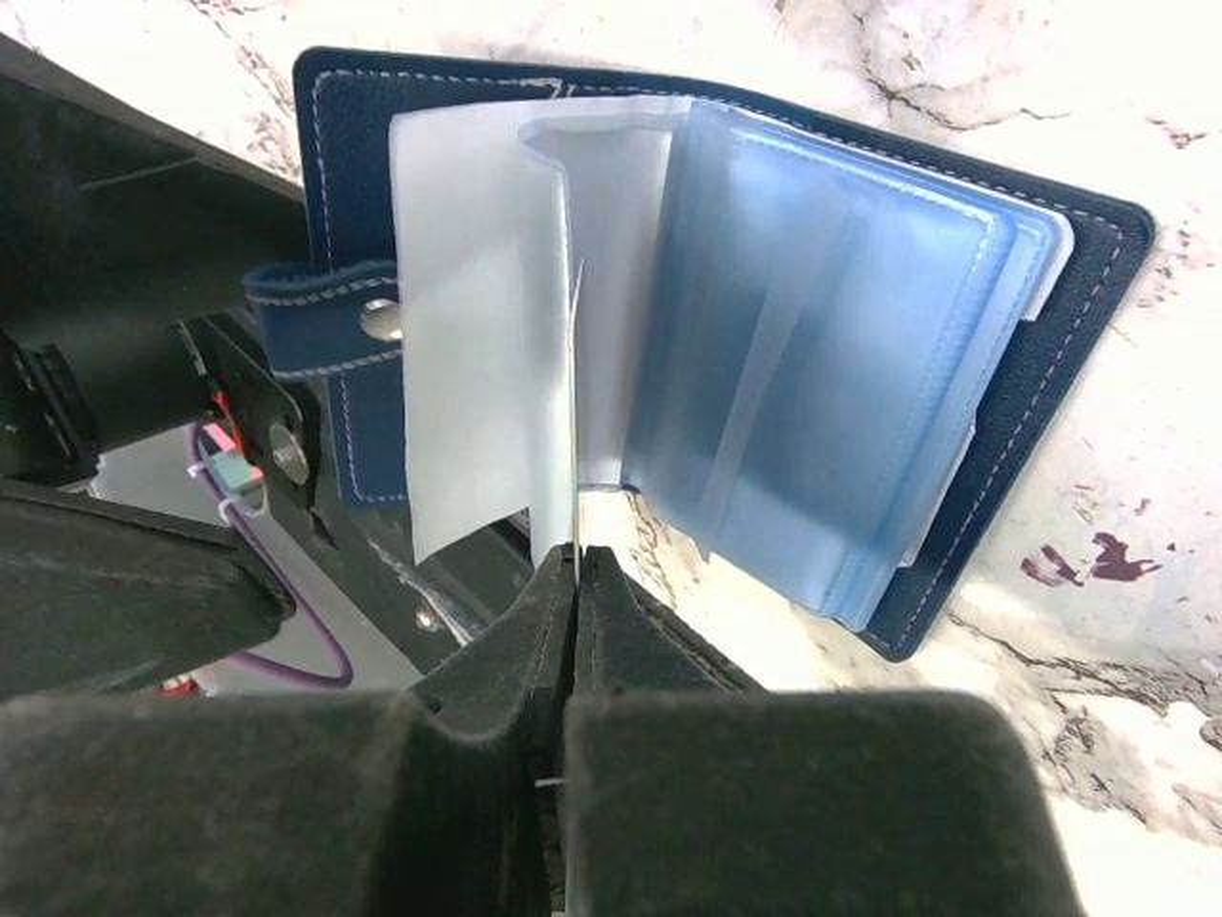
- How much is the width of the navy-blue bifold card holder, in millimetres?
- Approximately 94 mm.
- Guess the length of the navy-blue bifold card holder. Answer in millimetres.
- Estimated 142 mm.
- Depth reading at the navy-blue bifold card holder, in millimetres?
- 145 mm, roughly.
